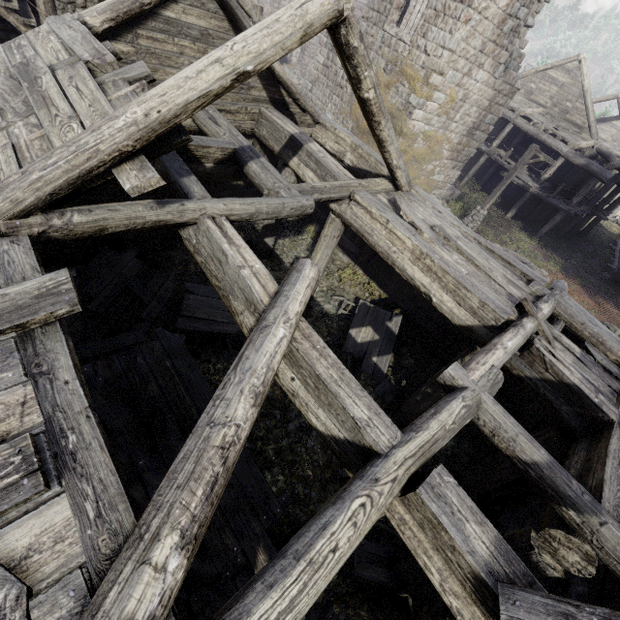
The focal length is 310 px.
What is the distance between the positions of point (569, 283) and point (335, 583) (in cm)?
1913

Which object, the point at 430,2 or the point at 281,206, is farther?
the point at 430,2

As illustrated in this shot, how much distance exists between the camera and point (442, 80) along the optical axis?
12.7m

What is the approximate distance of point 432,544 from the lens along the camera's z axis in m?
3.14

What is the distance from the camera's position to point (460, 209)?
19203 millimetres

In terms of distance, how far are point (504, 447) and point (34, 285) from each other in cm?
564

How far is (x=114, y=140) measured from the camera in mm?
3660

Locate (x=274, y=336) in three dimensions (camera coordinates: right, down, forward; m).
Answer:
(-0.38, 0.28, 3.31)

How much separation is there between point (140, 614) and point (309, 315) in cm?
890

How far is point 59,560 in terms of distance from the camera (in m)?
2.00

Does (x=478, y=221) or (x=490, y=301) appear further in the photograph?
(x=478, y=221)

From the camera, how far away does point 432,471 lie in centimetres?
329

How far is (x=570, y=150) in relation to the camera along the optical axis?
18.8 meters

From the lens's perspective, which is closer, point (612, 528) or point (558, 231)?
point (612, 528)

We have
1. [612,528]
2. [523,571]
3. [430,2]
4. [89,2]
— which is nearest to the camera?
[523,571]

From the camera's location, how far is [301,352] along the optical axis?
3.79 m

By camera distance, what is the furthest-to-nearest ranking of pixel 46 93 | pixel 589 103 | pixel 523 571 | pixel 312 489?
pixel 589 103, pixel 312 489, pixel 46 93, pixel 523 571

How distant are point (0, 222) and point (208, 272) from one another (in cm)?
240

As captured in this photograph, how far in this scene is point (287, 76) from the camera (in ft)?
30.0

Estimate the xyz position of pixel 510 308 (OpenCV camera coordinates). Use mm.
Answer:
(4000, -29, 6199)

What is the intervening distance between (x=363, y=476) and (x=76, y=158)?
4.68 m

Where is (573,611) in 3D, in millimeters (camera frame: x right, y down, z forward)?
(2016, 2304, 2367)

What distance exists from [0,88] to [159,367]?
16.7 ft
